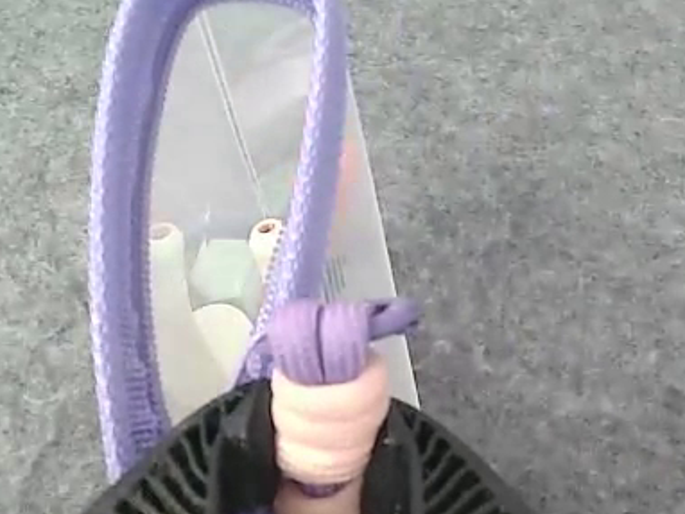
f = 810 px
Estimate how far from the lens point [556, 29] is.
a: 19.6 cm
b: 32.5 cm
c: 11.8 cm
b: 32.5 cm

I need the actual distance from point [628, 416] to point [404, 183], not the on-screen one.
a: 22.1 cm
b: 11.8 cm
b: 11.8 cm

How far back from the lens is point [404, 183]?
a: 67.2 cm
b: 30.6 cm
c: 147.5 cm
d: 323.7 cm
b: 30.6 cm

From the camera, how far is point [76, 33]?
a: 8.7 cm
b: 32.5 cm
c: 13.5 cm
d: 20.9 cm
b: 32.5 cm

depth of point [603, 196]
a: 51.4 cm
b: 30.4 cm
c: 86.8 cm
b: 30.4 cm

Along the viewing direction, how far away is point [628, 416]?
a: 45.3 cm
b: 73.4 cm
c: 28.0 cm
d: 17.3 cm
c: 28.0 cm

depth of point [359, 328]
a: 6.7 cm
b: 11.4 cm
b: 11.4 cm

